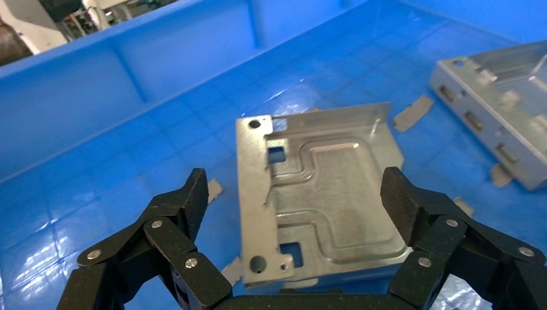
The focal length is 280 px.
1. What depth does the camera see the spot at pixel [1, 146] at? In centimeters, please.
32.6
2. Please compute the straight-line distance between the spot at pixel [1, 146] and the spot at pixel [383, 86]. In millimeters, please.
483
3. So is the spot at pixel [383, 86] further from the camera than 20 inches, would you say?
No
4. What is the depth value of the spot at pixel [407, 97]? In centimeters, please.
37.5
